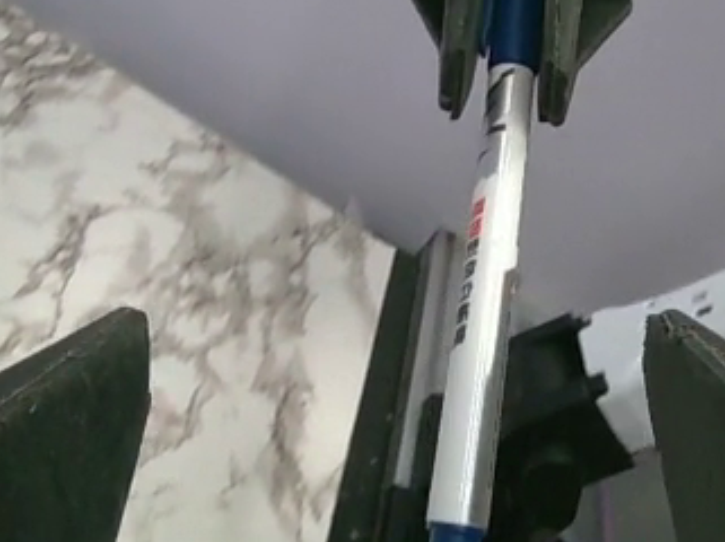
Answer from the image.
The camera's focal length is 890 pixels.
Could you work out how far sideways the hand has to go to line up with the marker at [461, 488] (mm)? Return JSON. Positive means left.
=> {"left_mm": -11}
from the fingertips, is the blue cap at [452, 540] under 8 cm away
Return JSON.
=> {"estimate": true}
